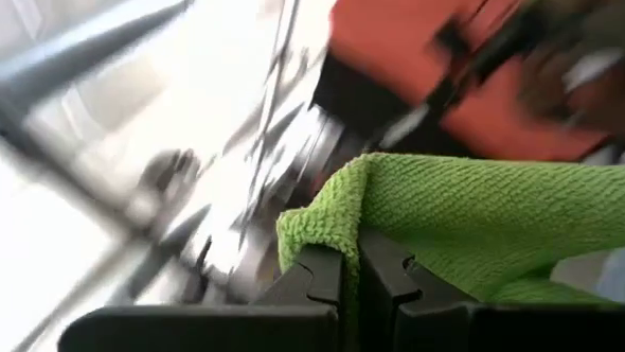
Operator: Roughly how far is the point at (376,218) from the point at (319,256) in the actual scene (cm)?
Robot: 4.1 centimeters
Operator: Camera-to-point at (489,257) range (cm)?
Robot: 12.3 centimeters
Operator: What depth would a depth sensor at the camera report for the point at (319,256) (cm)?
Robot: 7.5 centimeters
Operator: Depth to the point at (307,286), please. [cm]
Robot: 6.2 centimeters
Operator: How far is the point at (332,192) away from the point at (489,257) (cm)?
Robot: 7.1 centimeters
